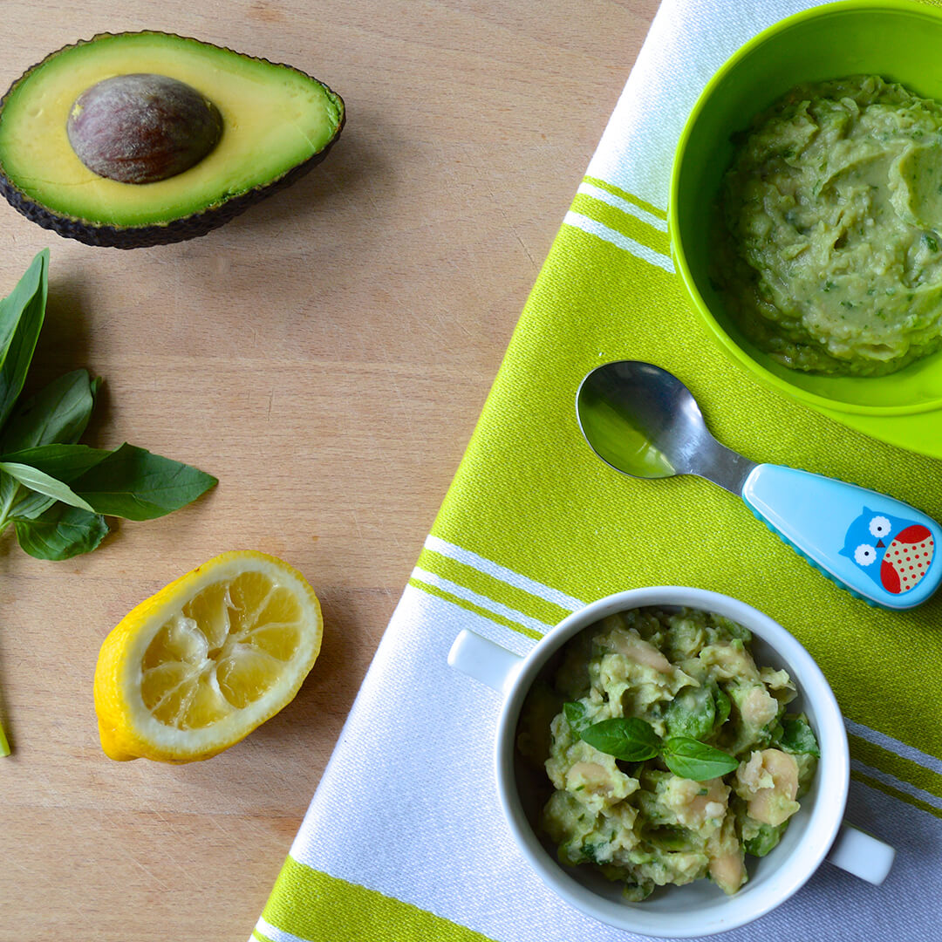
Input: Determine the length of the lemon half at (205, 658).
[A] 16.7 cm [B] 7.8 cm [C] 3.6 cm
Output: B
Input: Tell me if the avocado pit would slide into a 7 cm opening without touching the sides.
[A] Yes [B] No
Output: A
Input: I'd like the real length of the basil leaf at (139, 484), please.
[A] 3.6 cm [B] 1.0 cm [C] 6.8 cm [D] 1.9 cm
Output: C
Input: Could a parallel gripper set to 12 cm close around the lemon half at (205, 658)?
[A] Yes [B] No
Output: A
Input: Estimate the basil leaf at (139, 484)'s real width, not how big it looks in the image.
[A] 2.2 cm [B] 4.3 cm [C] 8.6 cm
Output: A
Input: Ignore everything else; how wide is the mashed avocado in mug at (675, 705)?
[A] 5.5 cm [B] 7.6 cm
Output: B
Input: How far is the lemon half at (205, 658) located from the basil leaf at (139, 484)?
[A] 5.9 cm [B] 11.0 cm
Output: A
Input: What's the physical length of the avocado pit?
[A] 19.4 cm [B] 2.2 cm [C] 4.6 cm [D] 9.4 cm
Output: C
